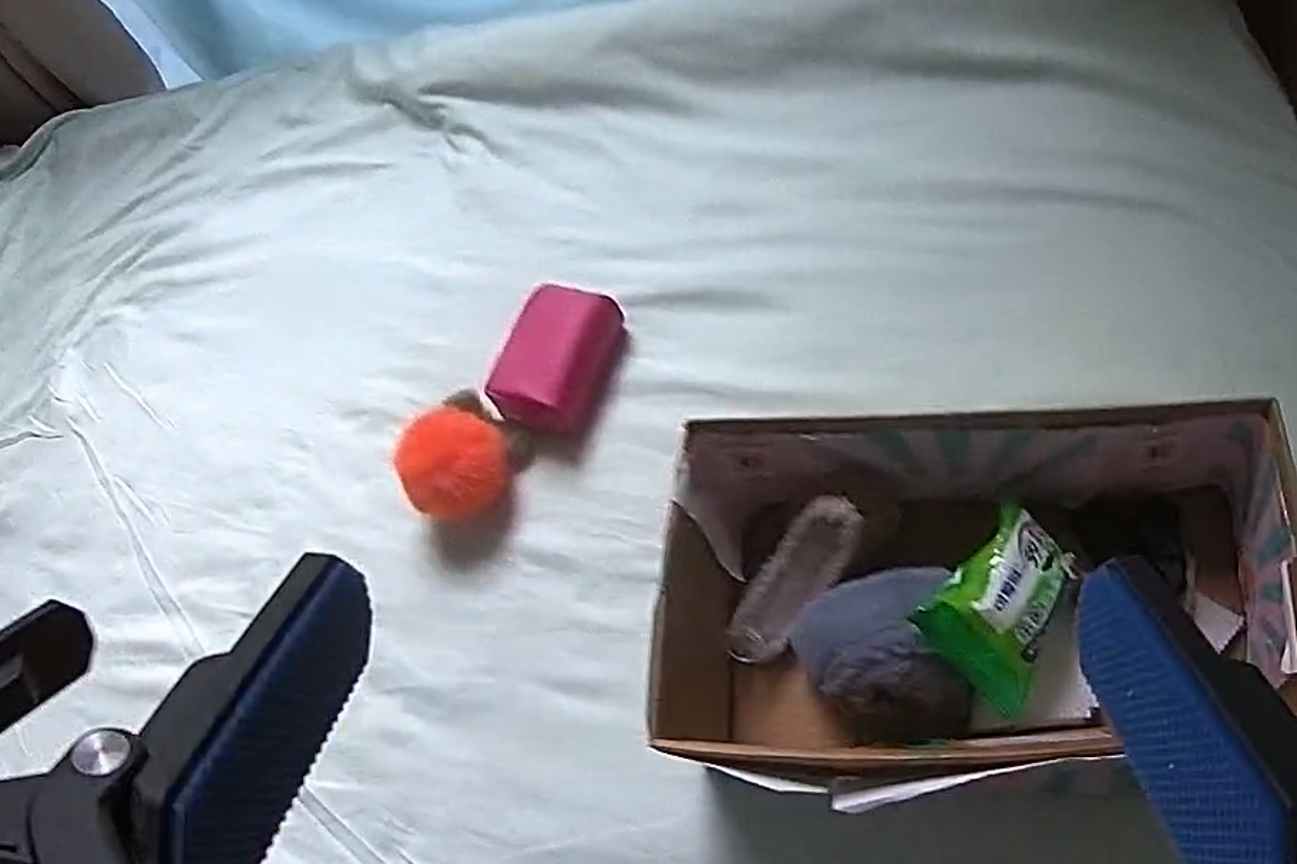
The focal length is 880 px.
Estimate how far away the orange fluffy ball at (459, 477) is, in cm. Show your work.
Physical size ≈ 7.3 cm
Opposite edges: (431, 411), (475, 513)
Size in the image = √((475 - 431)² + (513 - 411)²) = 111 px
Distance = focal length × physical size / size in the image = 880 × 7.3 / 111 = 57.9 cm
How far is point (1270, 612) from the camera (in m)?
0.359
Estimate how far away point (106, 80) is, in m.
1.138
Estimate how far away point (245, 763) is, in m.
0.076
